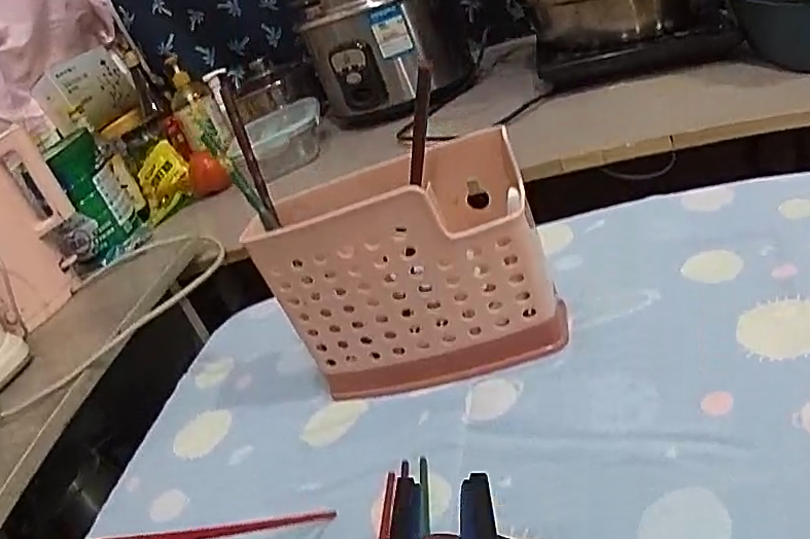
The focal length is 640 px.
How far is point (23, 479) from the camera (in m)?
0.450
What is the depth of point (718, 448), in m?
0.312
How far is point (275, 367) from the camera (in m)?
0.554
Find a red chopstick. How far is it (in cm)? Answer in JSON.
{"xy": [322, 515], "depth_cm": 38.3}
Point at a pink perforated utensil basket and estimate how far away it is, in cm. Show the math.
Location: (401, 284)
Opposite edges: (367, 169), (439, 382)
Apparent size = sqrt((439 - 367)**2 + (382 - 169)**2) = 225 px
Real size ~ 15.7 cm
Distance from the camera = focal length * real size / apparent size = 640 * 15.7 / 225 = 44.7 cm
